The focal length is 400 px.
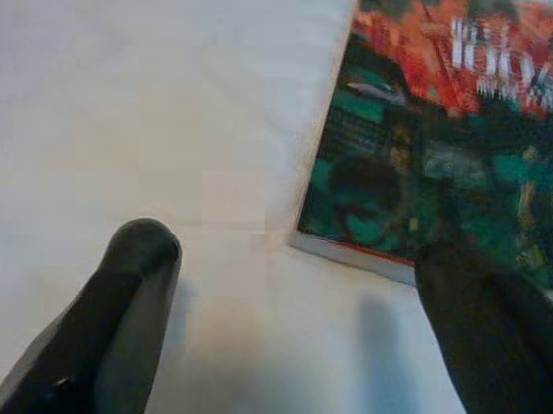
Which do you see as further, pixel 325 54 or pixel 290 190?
pixel 325 54

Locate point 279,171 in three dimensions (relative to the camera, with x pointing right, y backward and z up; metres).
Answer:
(0.001, -0.173, 0.015)

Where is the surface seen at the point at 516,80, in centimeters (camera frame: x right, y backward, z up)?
(12.1, -20.7, 6.4)

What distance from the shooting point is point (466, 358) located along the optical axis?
0.078 meters

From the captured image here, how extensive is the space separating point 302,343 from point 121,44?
0.170 metres

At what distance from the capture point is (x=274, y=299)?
0.469 ft

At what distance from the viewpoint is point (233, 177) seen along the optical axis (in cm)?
16.8

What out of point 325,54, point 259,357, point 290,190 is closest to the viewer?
point 259,357

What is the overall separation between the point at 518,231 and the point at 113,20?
21.8cm

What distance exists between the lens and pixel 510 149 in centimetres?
18.1

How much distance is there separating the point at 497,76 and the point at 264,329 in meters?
0.174

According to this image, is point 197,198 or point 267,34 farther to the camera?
point 267,34

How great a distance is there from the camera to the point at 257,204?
16.3cm

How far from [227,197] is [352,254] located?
0.054m

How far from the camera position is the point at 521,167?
0.575ft

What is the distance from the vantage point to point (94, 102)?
7.10 inches

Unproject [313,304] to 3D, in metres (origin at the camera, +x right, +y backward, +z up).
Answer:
(0.013, -0.144, -0.035)

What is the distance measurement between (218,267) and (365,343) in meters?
0.058

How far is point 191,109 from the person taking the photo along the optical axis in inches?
7.33

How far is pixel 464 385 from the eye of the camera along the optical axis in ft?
0.260

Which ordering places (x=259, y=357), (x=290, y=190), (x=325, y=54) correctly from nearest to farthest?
1. (x=259, y=357)
2. (x=290, y=190)
3. (x=325, y=54)

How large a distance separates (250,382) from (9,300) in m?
0.083
